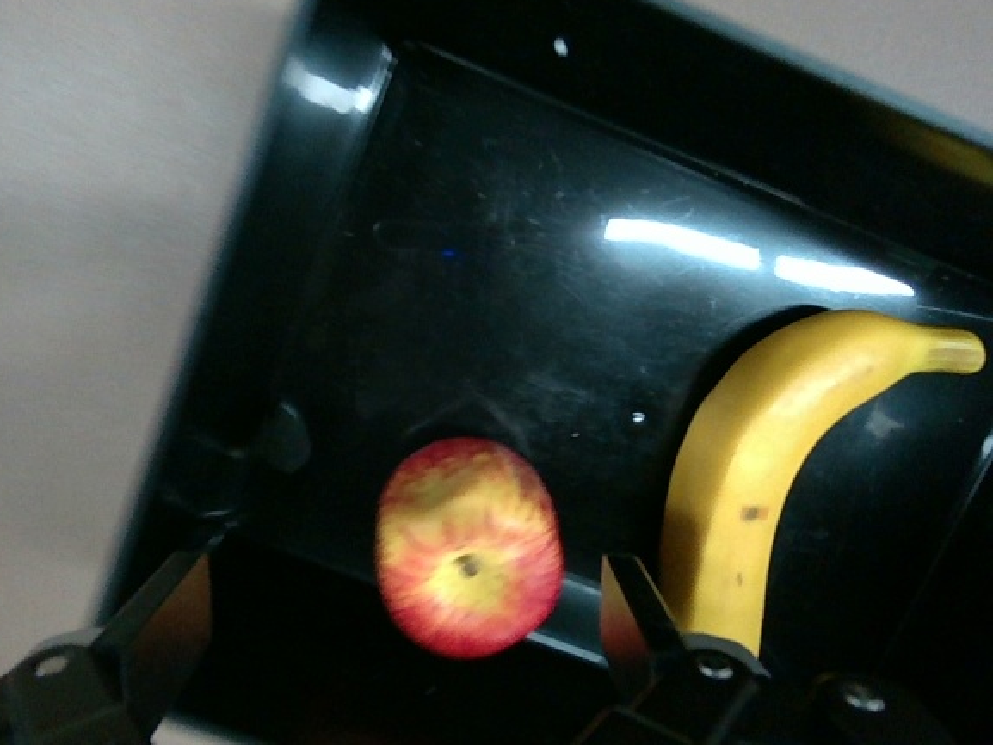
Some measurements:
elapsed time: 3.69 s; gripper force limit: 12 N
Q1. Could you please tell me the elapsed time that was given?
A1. The elapsed time given is 3.69 s.

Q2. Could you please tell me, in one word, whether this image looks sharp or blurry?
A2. Blurry

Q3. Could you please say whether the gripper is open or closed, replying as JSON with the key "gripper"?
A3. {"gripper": "open"}

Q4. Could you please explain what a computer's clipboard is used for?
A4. A clipboard temporarily holds copied or cut data so that it can be pasted elsewhere.

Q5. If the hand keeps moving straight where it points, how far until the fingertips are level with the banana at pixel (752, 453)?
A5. 3.2 inches

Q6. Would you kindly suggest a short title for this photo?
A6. Apple and Banana in a Black Tray

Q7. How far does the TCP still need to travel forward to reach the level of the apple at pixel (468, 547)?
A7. 2.2 inches

